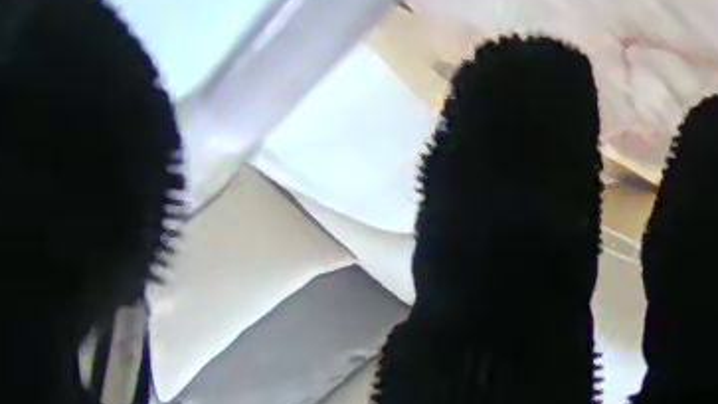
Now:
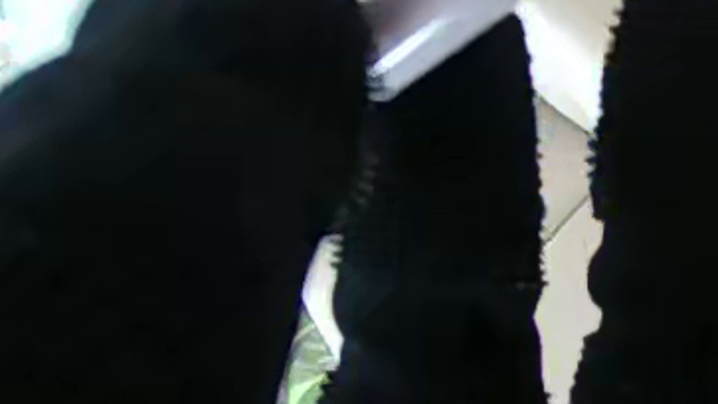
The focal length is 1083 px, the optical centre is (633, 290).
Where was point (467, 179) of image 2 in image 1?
moved
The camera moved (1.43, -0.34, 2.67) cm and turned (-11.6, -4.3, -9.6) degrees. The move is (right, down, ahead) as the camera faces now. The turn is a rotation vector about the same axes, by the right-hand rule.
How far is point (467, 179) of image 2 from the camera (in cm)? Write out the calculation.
Same point in image 1: it moved, so can't triangulate
Estimated depth ~ 10.6 cm
